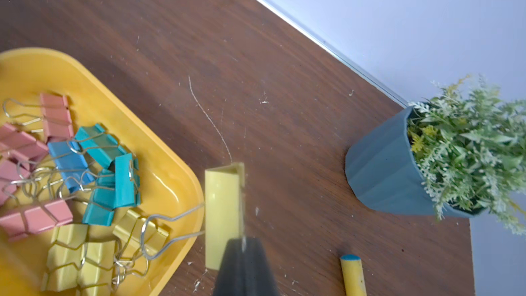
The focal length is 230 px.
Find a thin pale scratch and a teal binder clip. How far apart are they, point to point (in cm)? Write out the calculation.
Thin pale scratch: pixel (188, 75), depth ≈ 37.0 cm
Teal binder clip: pixel (99, 143), depth ≈ 26.5 cm
Difference in the image plane ≈ 12.9 cm
Depth difference = 37.0 - 26.5 = 10.5 cm
Total distance = √(difference in the image plane² + depth difference²) = √(12.9² + 10.5²) = 16.6 cm
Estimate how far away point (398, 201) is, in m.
0.293
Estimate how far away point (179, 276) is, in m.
0.252
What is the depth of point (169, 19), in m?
0.405
